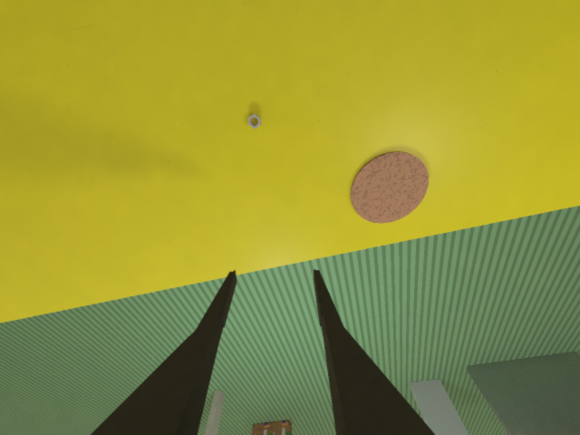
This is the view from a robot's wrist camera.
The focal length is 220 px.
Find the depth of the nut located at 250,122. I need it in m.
0.240
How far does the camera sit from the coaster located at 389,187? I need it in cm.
28.3
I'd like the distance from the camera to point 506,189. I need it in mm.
291
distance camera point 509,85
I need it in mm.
231
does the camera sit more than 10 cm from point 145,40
Yep
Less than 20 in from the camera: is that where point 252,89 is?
Yep
